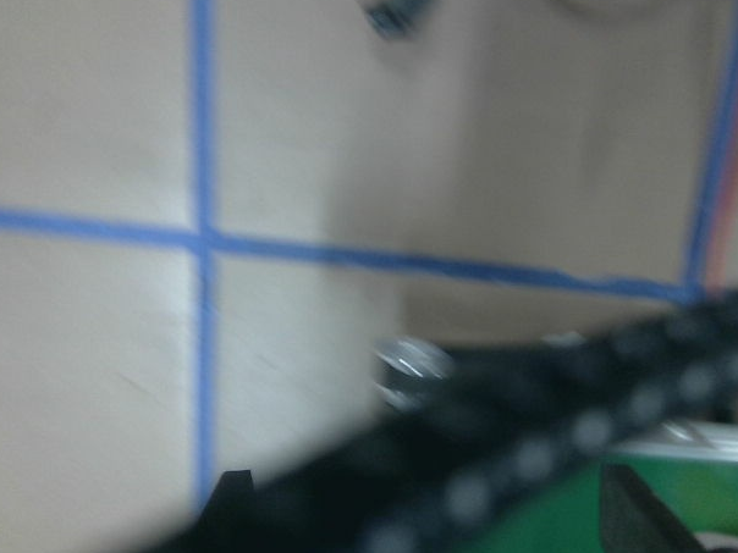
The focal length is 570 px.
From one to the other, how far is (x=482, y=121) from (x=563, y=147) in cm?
4.1

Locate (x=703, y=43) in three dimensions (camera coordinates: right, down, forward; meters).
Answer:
(0.150, -0.105, 0.252)

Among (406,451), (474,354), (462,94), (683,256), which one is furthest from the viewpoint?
(683,256)

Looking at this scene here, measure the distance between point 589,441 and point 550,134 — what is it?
0.471 feet

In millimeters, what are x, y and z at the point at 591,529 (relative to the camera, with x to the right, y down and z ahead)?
(93, 106, 235)

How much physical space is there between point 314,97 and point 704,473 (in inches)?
9.08

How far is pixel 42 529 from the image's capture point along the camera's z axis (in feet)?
1.040

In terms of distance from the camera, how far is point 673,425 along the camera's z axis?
23.7 centimetres

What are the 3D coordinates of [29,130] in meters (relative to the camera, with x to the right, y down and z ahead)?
(-0.155, -0.067, 0.262)

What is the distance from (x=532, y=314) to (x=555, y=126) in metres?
0.092

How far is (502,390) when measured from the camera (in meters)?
0.185

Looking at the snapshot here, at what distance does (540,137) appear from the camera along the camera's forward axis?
10.35 inches

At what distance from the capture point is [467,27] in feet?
0.821

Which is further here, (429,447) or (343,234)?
(343,234)

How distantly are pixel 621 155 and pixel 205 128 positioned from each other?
7.64 inches

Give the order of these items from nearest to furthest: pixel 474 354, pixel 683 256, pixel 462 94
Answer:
1. pixel 474 354
2. pixel 462 94
3. pixel 683 256

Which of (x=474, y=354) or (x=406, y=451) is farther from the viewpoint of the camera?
(x=474, y=354)

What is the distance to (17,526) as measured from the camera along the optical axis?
317 millimetres

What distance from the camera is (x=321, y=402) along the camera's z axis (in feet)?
0.973

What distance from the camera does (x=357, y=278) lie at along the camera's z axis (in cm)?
28.0

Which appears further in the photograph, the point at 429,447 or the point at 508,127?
the point at 508,127

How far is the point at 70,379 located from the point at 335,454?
0.638ft

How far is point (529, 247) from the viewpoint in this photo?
0.276 metres
